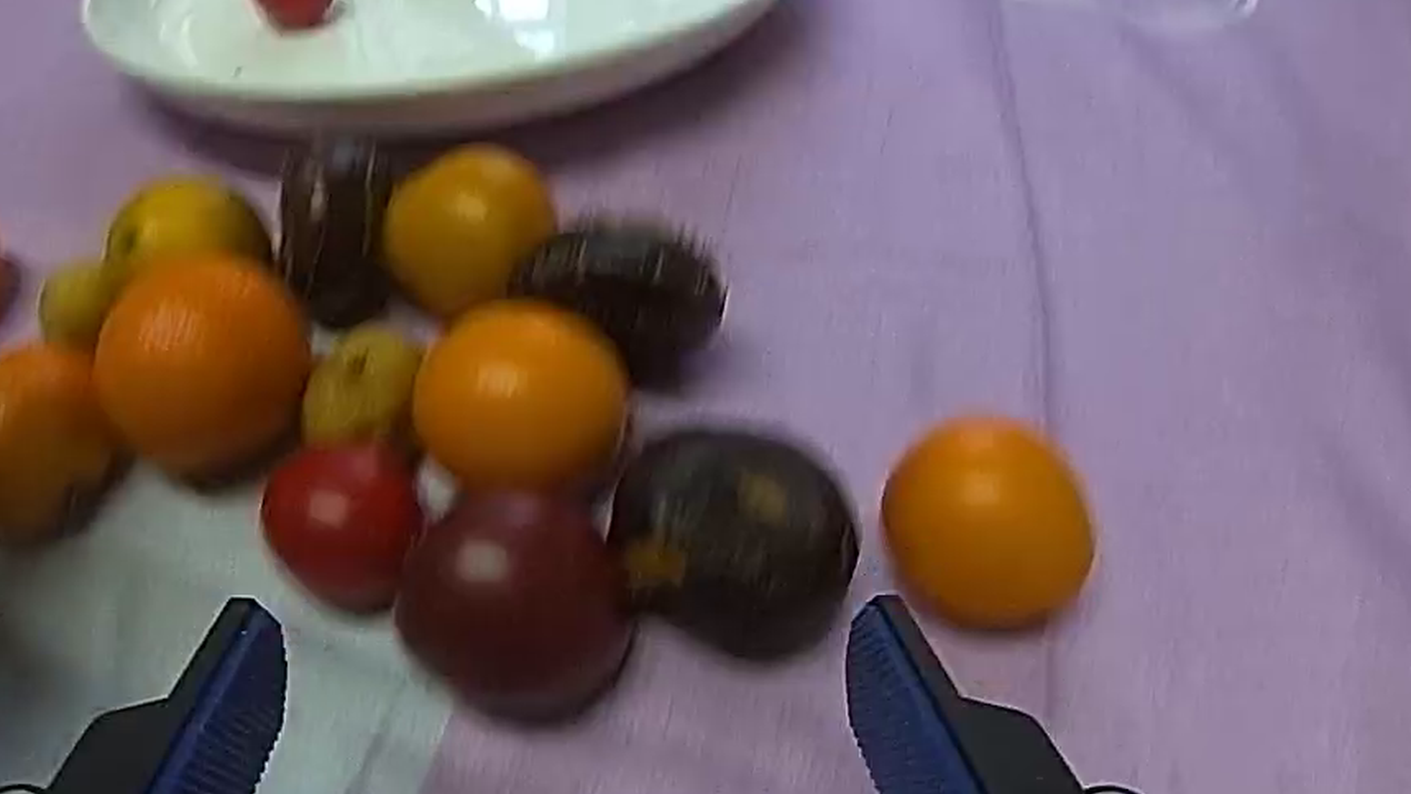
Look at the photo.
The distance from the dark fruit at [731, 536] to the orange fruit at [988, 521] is 1.7 inches.
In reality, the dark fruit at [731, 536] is 1.6 inches wide.
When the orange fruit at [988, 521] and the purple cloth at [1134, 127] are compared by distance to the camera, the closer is the orange fruit.
